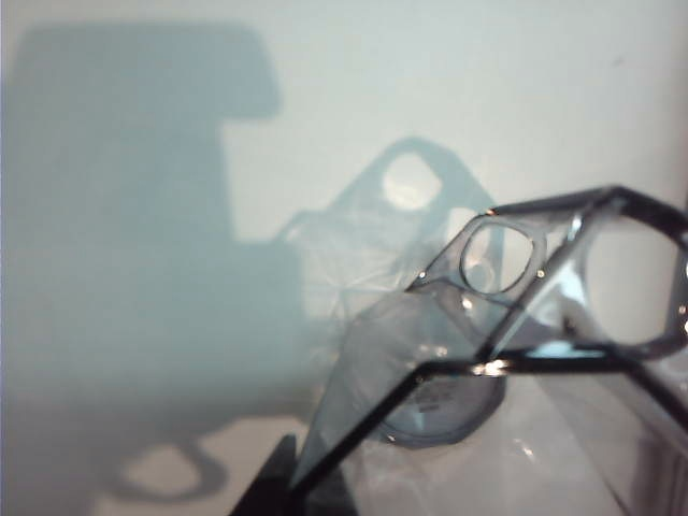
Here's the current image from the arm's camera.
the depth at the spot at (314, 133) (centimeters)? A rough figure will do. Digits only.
17

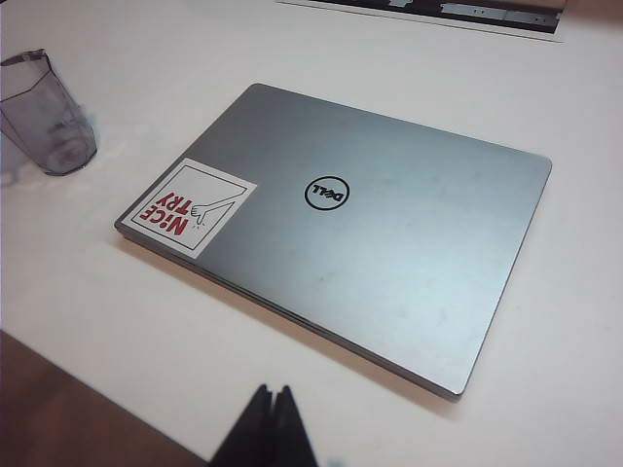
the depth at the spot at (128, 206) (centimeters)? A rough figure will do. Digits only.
44

